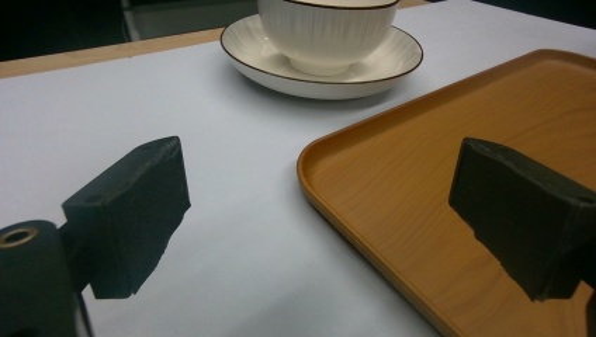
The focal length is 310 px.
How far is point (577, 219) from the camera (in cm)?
6.0
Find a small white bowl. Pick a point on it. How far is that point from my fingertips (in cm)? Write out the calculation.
Where the fingertips would meet: at (311, 155), depth ≈ 10.8 cm
Small white bowl: at (325, 32), depth ≈ 21.8 cm
Ahead = object depth - fingertip depth = 21.8 - 10.8 = 11.0 cm
Right of the fingertips ≈ 1.5 cm
Down from the fingertips ≈ -9.3 cm
Total distance = √(ahead² + right² + down²) = √(11.0² + 1.5² + (-9.3)²) = 14.5 cm
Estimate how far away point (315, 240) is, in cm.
14.9
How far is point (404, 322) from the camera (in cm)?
12.2
